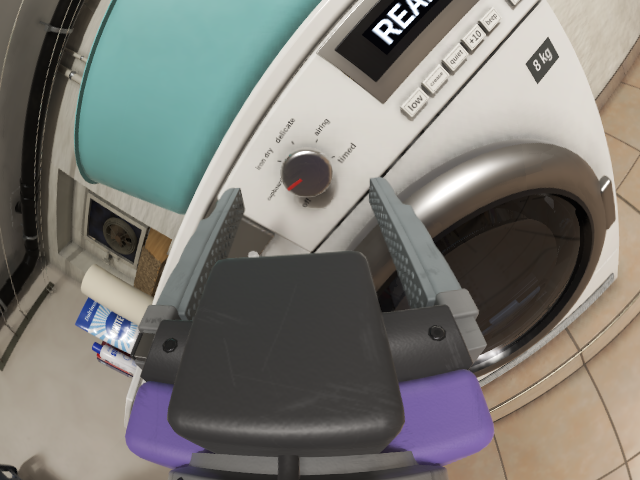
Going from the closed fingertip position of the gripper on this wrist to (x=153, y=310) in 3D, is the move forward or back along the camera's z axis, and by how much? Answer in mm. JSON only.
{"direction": "back", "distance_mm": 89}

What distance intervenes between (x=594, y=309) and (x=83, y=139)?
111.2 cm

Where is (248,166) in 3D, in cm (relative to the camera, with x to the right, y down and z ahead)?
(-5.9, -6.1, 21.0)

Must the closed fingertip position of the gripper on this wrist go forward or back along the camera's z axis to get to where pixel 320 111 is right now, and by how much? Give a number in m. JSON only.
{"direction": "forward", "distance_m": 0.021}

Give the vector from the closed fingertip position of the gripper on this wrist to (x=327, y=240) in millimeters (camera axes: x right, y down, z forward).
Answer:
(17, 30, 97)

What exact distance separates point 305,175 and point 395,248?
0.10 m

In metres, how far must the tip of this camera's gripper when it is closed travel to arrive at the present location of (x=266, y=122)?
0.07

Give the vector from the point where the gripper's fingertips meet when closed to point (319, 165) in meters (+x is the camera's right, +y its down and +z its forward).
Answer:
(0.009, -0.025, 0.024)

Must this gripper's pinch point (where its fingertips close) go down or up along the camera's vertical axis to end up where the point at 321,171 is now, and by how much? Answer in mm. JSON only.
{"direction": "up", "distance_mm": 21}

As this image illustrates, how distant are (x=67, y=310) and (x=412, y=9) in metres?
1.96

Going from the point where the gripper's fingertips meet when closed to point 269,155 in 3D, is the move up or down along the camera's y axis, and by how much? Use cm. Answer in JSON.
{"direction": "up", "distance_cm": 3.9}

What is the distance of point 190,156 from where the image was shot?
0.29 m

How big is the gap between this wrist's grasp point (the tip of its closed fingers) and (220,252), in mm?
69

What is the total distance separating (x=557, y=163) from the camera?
0.18 meters

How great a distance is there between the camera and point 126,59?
19.2 cm

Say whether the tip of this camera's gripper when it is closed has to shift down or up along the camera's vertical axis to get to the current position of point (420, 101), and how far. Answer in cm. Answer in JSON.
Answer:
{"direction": "up", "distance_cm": 7.8}

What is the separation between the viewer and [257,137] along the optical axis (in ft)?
0.65

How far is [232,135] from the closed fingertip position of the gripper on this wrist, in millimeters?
88

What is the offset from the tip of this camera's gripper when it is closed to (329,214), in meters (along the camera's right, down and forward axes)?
(0.018, 0.006, 0.075)

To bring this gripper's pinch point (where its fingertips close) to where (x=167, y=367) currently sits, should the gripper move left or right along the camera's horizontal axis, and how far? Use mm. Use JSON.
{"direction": "left", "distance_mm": 28}
